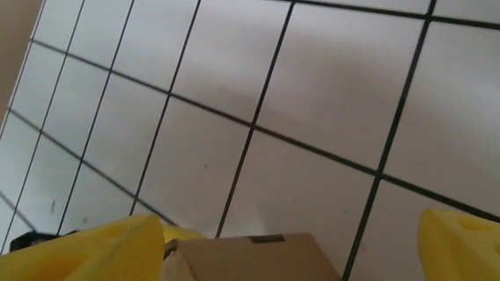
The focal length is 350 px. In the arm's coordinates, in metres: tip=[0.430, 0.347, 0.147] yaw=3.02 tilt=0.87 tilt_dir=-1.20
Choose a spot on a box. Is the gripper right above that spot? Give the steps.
Box: at (276, 271)
Going straight down, the gripper lands at: (399, 211)
Error right in the image ≈ -0.055 m
Error up in the image ≈ -0.028 m
Image right, in the arm's axes = (cos(yaw), sin(yaw)) = (cos(3.02), sin(3.02)) = (-0.993, 0.121)
Image up, in the arm's axes = (-sin(yaw), cos(yaw)) = (-0.121, -0.993)
Move = error right × image right + error up × image up = -0.055 × (-0.993, 0.121) + (-0.028) × (-0.121, -0.993) = (0.058, 0.021) m
Goal = tip + move = (0.430, 0.347) + (0.058, 0.021) = (0.488, 0.368) m
Distance to move = √(0.058² + 0.021²) = 0.062 m
Lined up (within 0.02 m)? 0.062 ≥ 0.02, so no
